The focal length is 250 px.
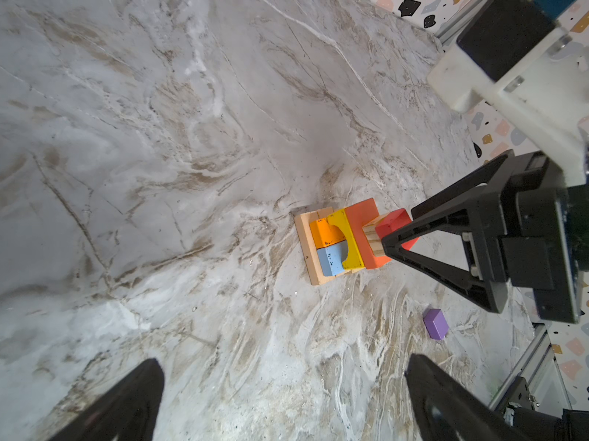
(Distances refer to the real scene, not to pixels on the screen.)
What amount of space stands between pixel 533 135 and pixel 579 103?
24mm

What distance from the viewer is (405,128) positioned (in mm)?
465

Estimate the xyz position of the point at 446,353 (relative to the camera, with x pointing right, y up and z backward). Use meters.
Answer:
(0.232, -0.190, -0.379)

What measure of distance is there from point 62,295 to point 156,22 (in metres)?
0.248

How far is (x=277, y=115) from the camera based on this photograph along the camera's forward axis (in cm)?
30.9

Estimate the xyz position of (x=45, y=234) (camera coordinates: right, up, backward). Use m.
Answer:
(-0.173, -0.009, -0.169)

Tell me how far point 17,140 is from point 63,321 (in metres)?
0.123

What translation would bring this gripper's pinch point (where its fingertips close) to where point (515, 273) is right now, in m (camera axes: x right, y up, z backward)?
(0.114, 0.030, -0.036)

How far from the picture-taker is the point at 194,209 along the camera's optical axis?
0.229m

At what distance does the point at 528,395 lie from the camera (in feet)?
1.486

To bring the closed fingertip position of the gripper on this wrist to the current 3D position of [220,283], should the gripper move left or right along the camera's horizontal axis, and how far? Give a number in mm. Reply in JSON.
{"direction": "left", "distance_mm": 65}

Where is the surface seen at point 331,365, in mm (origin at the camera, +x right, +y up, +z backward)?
(40, -147, -267)

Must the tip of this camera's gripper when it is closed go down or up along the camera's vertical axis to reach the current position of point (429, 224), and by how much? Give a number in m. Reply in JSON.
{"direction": "up", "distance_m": 0.052}

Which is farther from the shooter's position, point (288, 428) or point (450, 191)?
point (288, 428)

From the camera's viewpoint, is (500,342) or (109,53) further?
(500,342)

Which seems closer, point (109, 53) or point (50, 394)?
point (50, 394)

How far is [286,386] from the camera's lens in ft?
0.770

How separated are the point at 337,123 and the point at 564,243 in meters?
0.296

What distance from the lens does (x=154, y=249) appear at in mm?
202

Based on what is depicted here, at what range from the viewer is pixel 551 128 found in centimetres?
12.7

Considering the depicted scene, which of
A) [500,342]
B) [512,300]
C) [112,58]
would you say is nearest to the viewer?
[112,58]

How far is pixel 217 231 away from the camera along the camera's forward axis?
0.770ft

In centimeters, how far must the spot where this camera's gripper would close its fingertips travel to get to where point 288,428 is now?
18.5

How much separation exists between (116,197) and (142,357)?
0.118 metres

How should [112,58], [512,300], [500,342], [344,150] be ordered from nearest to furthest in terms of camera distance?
[112,58]
[344,150]
[500,342]
[512,300]

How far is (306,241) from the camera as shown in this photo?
0.899 feet

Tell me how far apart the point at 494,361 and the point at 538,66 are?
509mm
